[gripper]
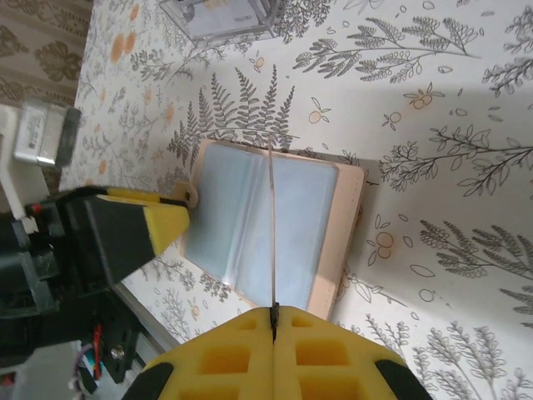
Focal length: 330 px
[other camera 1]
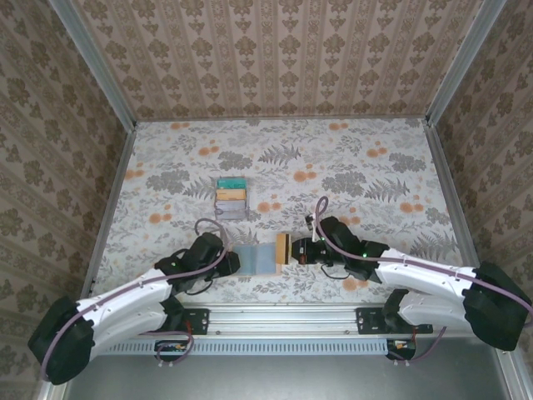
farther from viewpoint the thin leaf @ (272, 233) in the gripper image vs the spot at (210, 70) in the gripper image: the spot at (210, 70) in the gripper image
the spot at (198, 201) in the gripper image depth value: 26 cm
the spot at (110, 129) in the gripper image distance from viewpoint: 43 cm
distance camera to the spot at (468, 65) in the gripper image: 15 cm
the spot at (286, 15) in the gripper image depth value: 23 cm
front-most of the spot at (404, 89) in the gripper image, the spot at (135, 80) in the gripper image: the spot at (404, 89) in the gripper image
